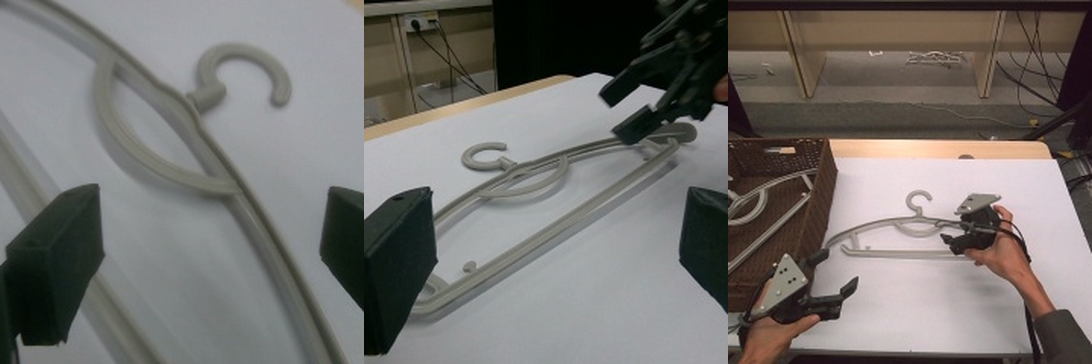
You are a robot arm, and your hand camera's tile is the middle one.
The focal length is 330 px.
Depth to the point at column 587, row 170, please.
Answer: about 37.7 cm
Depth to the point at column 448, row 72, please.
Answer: about 178.6 cm
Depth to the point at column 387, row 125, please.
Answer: about 51.6 cm
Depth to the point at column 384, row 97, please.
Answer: about 199.5 cm
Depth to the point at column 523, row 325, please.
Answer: about 21.6 cm
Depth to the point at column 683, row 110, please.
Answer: about 27.2 cm
